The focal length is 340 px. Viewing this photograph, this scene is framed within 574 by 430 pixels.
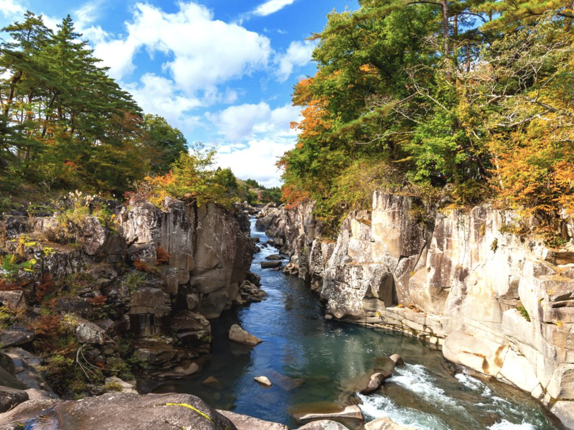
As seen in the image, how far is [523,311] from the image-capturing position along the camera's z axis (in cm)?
1437

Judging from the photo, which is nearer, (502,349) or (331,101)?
(502,349)

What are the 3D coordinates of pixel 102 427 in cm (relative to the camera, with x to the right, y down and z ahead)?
(-274, 316, 493)

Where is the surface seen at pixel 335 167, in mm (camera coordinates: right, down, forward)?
(3847, -3759, 27099)

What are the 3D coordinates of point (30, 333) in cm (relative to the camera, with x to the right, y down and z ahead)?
(-845, 391, 1086)

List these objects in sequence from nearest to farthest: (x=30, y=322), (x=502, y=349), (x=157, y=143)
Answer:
1. (x=30, y=322)
2. (x=502, y=349)
3. (x=157, y=143)

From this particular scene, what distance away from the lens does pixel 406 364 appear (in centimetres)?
1644

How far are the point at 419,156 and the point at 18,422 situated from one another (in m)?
19.6

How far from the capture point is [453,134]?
17.7m

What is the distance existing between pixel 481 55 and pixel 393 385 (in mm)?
16542

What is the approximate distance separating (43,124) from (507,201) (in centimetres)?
3323

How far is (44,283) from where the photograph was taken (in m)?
13.0

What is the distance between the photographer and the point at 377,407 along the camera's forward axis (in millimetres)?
12948

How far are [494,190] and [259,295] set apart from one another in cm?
1736

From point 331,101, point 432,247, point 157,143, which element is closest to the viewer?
point 432,247

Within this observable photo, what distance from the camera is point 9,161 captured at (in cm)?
2244

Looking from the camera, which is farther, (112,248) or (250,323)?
(250,323)

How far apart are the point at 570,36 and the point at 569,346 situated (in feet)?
43.6

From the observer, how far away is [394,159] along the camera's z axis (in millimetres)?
23982

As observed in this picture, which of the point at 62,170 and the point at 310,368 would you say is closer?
the point at 310,368

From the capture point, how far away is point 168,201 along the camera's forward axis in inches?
787

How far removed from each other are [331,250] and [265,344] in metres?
10.1

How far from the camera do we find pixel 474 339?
16.3m
